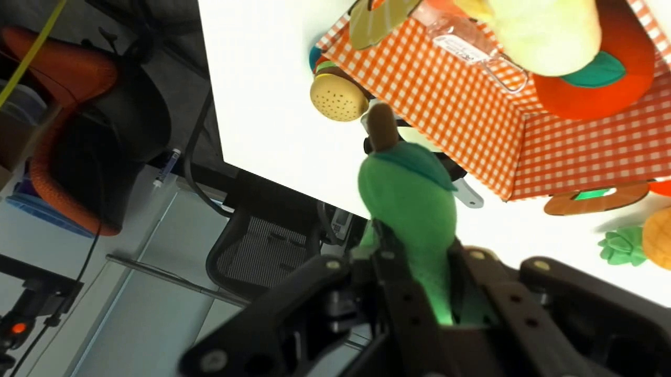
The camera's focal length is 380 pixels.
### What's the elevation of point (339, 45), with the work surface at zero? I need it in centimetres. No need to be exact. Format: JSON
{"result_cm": 9}

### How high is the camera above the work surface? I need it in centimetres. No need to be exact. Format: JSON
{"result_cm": 32}

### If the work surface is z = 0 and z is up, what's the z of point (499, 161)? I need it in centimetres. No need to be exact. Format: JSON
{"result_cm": 8}

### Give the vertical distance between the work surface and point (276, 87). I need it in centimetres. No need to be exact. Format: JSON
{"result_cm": 0}

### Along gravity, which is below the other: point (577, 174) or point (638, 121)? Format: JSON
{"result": "point (638, 121)"}

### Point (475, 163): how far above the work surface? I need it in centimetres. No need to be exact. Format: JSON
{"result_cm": 9}

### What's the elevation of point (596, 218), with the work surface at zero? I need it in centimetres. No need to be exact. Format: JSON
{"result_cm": 0}

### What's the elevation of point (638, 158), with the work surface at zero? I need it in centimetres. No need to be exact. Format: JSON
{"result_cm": 9}

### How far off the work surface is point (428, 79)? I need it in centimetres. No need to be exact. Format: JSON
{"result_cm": 6}

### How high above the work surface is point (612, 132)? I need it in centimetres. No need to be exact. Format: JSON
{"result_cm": 6}

